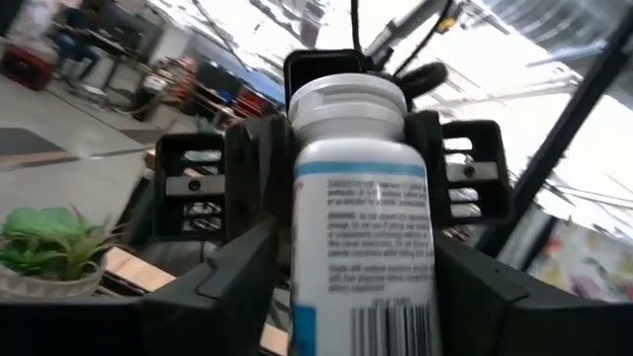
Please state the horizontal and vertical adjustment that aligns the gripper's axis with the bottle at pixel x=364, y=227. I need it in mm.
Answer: 1 mm to the right, 18 mm up
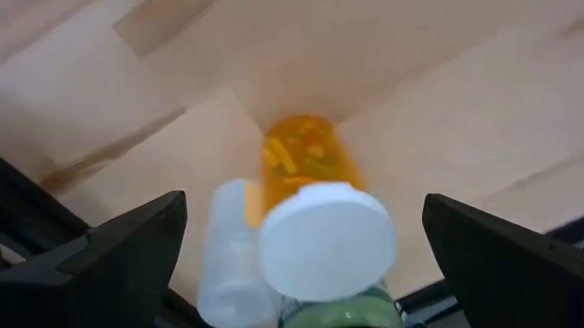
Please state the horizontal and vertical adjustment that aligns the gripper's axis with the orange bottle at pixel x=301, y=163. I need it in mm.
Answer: 2 mm to the left, 2 mm up
